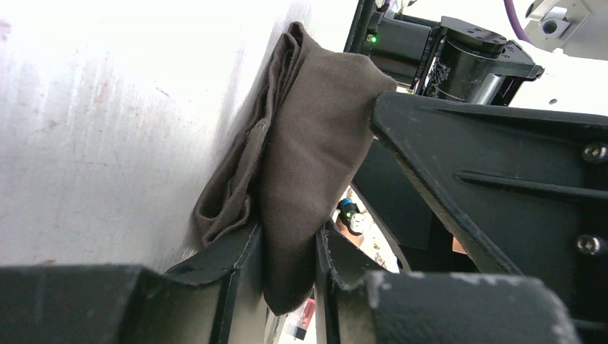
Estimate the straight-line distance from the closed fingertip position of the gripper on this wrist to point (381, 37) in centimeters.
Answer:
22.5

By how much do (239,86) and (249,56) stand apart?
0.010 meters

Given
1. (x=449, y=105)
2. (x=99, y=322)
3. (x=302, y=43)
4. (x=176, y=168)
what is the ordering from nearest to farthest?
(x=99, y=322), (x=176, y=168), (x=449, y=105), (x=302, y=43)

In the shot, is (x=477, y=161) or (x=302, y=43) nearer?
(x=477, y=161)

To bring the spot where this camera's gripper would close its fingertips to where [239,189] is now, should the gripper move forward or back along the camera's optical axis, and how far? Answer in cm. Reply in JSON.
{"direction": "back", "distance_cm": 4.7}

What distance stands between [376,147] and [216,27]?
0.347ft

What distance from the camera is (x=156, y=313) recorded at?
3.0 centimetres

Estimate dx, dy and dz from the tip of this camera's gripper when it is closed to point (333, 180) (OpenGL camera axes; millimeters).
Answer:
(16, 15, 39)

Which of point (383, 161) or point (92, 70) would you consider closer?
point (92, 70)

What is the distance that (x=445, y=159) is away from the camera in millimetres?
101

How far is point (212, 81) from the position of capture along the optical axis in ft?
0.275

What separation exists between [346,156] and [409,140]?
0.022 meters

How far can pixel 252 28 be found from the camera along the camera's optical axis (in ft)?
0.315

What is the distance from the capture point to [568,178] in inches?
3.93

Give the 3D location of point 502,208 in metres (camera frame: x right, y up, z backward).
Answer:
(0.065, -0.010, -0.099)

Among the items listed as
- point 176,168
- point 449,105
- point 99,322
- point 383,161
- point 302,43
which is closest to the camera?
point 99,322

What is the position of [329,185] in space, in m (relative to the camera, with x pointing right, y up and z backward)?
(0.010, -0.003, -0.110)

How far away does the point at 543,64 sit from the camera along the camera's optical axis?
0.278 meters

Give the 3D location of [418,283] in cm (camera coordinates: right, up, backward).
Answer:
(1.2, -1.1, -3.2)

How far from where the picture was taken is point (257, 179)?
11.4 cm

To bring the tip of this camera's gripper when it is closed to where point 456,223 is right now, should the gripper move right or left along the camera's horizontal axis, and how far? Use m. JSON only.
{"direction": "right", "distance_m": 0.054}

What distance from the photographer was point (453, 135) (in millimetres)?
101

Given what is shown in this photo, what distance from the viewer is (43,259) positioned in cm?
5.2

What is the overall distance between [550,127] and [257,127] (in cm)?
9.5

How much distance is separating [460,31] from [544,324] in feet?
0.976

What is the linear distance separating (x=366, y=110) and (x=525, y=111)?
0.050m
